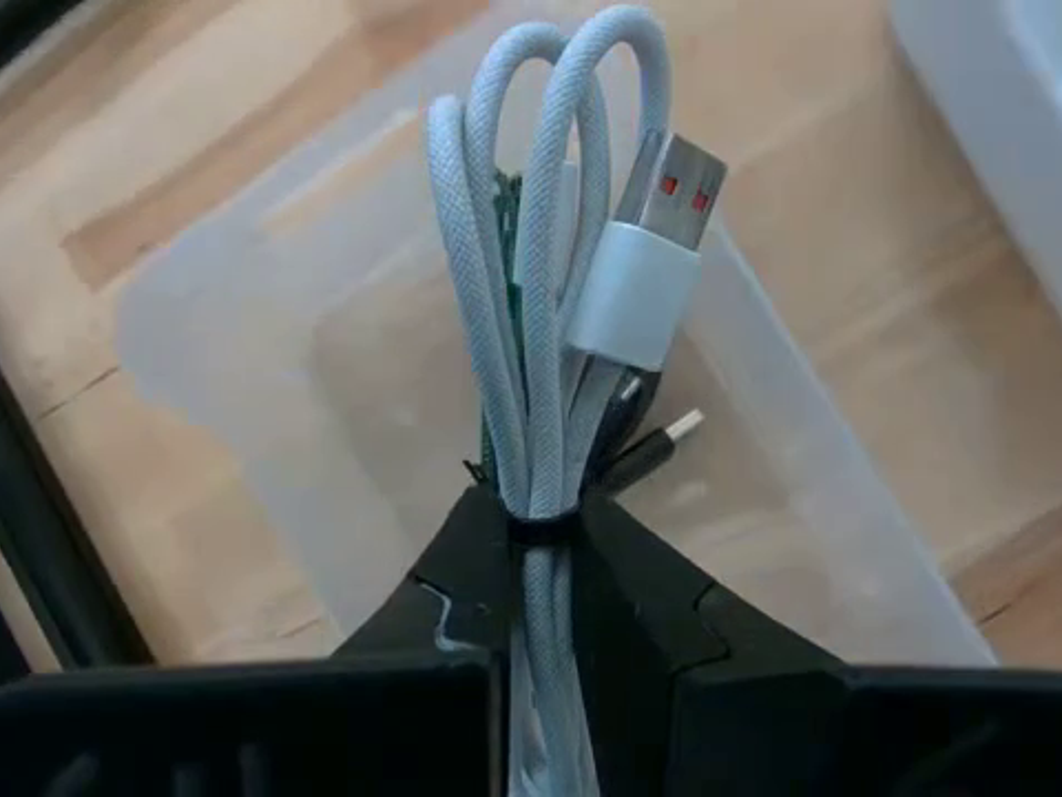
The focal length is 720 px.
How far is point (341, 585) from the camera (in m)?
0.259
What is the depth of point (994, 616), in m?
0.217
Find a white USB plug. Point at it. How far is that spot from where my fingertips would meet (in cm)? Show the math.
Where the fingertips would meet: at (561, 529), depth: about 11.0 cm
White USB plug: at (633, 266), depth: about 9.6 cm
Ahead = object depth - fingertip depth = 9.6 - 11.0 = -1.4 cm
Right of the fingertips: about 0.9 cm
Down from the fingertips: about -3.8 cm
Distance = sqrt(ahead^2 + right^2 + down^2) = sqrt((-1.4)^2 + 0.9^2 + (-3.8)^2) = 4.1 cm
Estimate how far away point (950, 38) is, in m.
0.205
